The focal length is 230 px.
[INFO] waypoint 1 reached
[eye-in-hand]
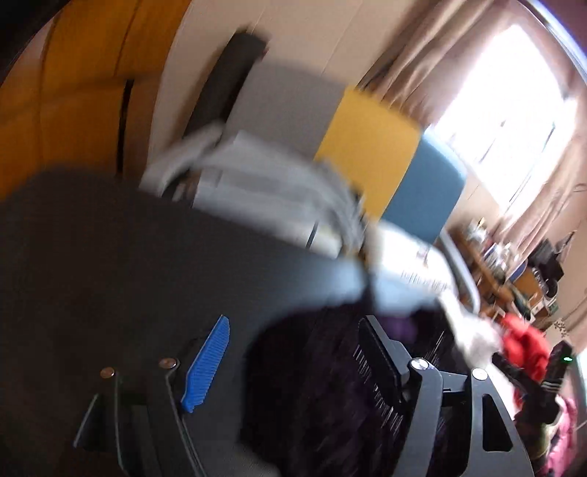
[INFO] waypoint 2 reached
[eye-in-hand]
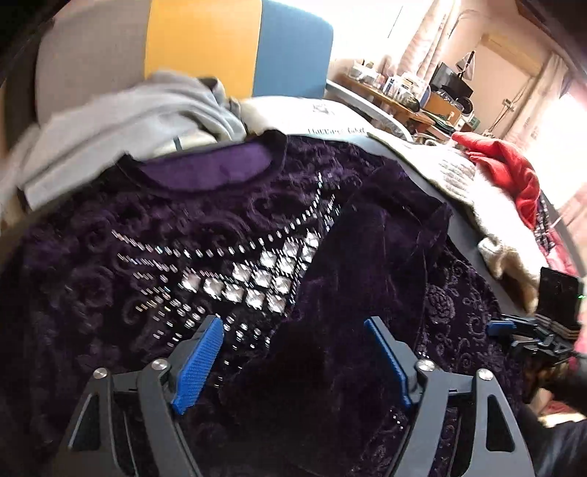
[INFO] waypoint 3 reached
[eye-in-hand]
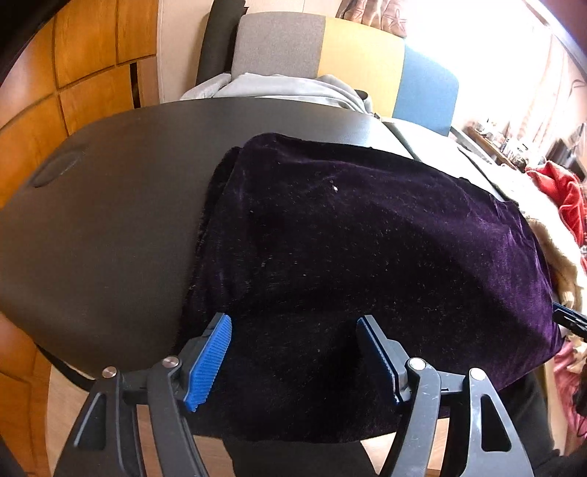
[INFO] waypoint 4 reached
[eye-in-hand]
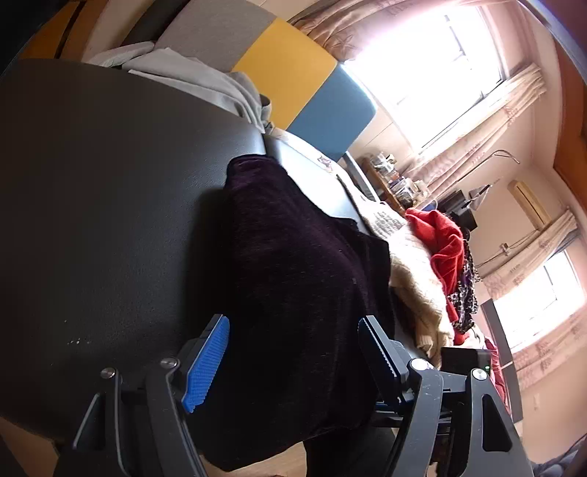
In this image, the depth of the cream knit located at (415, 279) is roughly 384mm.
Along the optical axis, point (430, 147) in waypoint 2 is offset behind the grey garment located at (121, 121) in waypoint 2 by 95mm.
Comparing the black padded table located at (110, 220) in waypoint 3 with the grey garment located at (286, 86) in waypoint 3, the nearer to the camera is the black padded table.
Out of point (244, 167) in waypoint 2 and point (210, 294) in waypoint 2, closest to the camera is point (210, 294) in waypoint 2.
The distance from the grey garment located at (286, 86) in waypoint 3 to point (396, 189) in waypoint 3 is 672mm.
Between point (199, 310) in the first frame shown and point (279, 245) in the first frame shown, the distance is 191mm.
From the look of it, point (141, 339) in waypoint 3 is 105mm from the camera.
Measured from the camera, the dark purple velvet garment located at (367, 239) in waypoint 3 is 141mm away.
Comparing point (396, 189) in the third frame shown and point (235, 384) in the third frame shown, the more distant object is point (396, 189) in the third frame shown.
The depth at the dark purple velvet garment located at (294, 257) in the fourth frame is 153mm.
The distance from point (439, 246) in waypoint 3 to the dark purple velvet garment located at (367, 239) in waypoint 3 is 59mm.
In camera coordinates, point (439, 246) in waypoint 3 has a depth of 141mm.
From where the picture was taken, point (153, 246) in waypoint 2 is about 142mm away.
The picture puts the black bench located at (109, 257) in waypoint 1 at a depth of 246mm.
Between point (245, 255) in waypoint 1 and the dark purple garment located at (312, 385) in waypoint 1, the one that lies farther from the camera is point (245, 255) in waypoint 1.
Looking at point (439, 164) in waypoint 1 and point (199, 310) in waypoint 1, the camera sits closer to point (199, 310) in waypoint 1.
